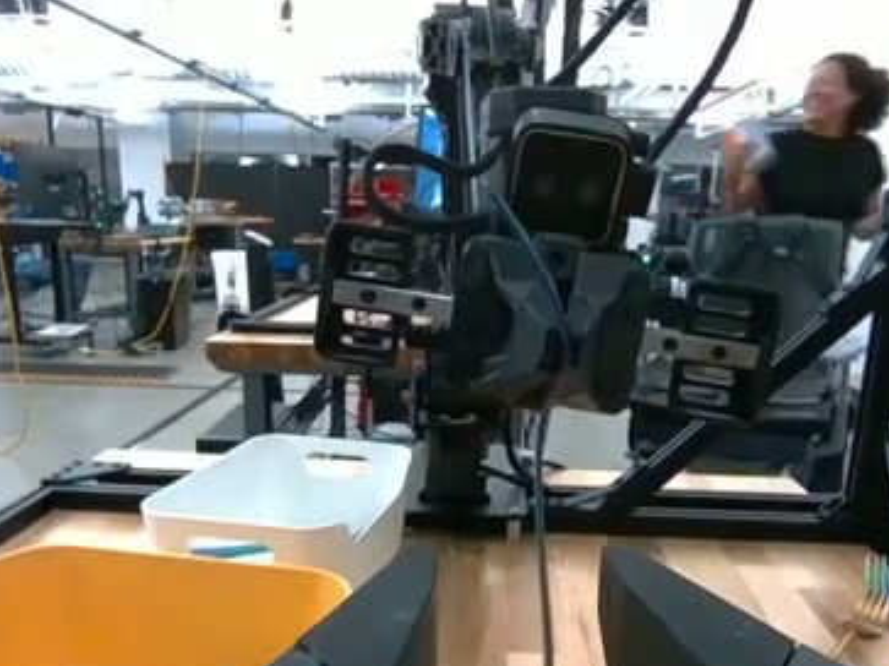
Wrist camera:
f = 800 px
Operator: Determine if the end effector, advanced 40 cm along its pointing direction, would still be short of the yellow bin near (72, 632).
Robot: no
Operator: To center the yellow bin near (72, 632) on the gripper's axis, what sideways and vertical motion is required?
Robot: left: 23.2 cm / down: 20.2 cm
